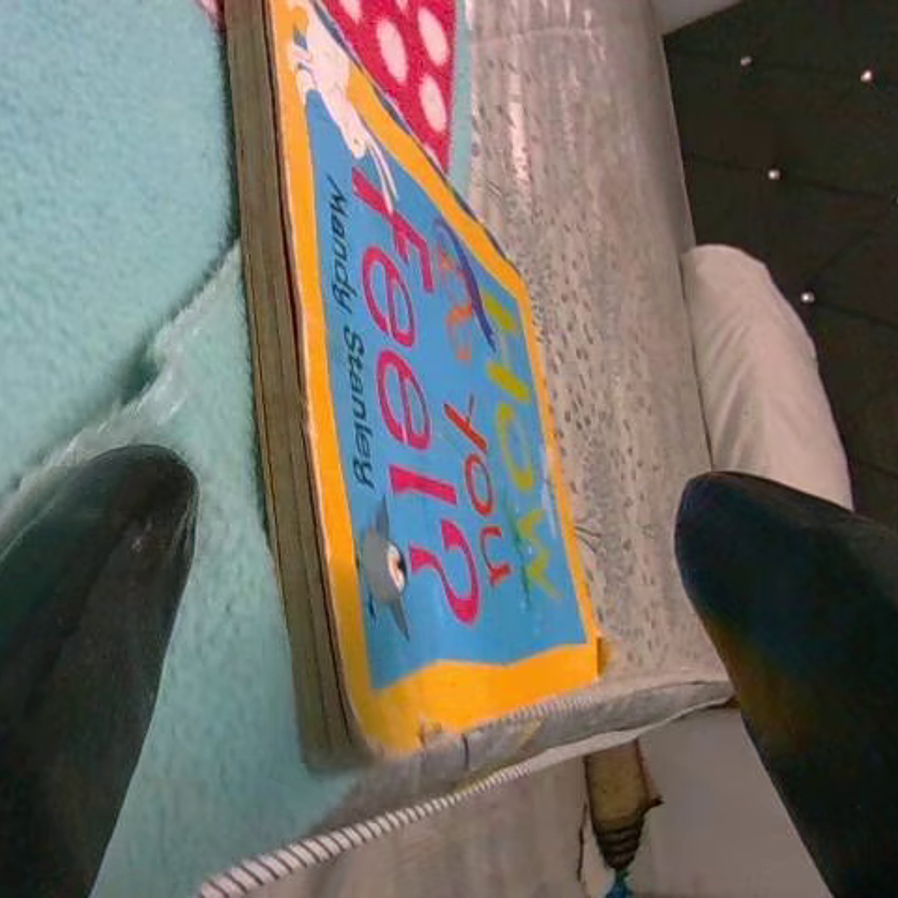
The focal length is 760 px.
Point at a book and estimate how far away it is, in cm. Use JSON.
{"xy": [433, 579], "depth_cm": 16.0}
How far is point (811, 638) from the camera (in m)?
0.07
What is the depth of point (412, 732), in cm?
13.7
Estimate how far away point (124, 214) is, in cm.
11.9
